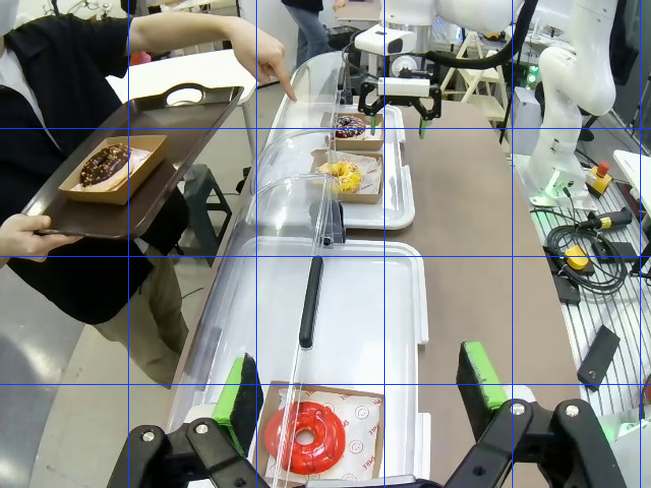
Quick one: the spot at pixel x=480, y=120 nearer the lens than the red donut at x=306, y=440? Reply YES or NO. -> NO.
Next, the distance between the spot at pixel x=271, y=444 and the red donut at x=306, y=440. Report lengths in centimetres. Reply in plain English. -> My estimate is 4.3 centimetres.
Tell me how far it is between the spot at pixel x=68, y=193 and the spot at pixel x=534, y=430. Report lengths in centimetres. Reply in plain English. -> Roughly 55.6 centimetres in a straight line.
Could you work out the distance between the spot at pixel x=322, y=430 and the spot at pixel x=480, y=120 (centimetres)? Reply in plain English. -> Straight line: 87.5 centimetres.
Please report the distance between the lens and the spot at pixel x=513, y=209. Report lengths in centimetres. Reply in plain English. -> Somewhere near 67.3 centimetres.
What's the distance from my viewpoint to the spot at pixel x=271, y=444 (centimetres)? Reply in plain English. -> It's roughly 39.1 centimetres from the lens.
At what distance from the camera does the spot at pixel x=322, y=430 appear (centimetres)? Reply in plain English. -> Close to 39.5 centimetres.
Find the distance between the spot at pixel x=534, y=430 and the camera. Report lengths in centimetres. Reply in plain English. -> The spot at pixel x=534, y=430 sits about 8.4 centimetres away.
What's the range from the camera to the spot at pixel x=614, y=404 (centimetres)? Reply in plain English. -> Close to 51.4 centimetres.
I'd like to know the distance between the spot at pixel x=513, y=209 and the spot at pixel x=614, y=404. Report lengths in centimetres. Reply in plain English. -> That's roughly 45.6 centimetres.
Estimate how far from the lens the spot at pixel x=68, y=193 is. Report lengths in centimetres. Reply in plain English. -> I'd estimate 42.7 centimetres.
